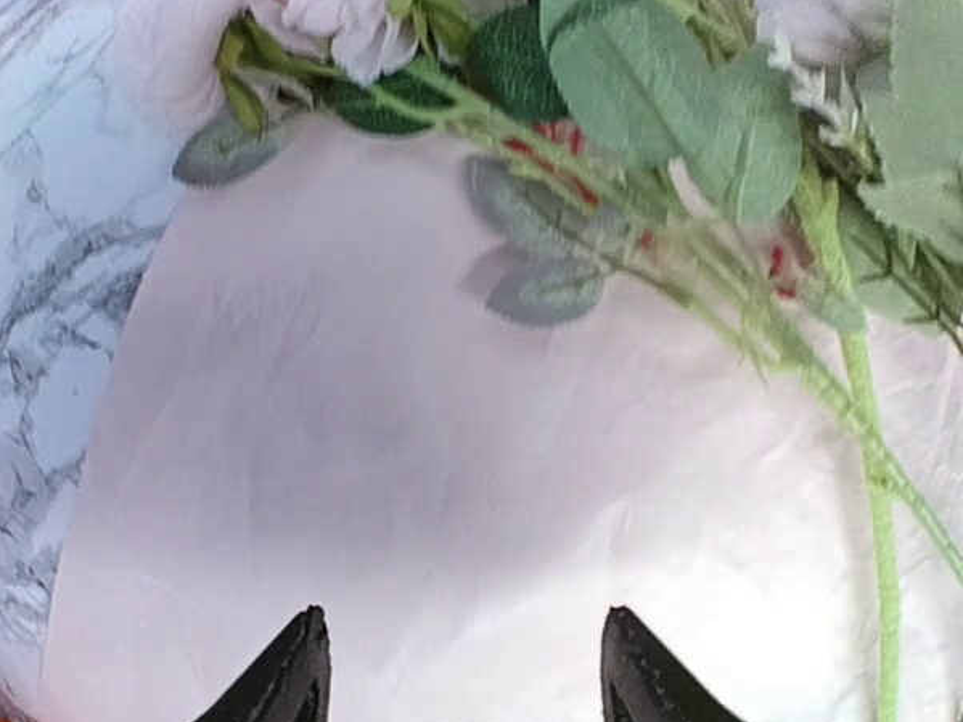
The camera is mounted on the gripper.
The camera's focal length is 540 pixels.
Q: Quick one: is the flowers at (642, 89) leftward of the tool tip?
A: No
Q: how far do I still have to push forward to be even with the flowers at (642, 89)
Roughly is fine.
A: About 6cm, forward only.
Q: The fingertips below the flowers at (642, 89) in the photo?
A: Yes.
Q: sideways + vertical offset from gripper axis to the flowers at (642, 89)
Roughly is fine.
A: Shift 4cm to the right and 10cm up.
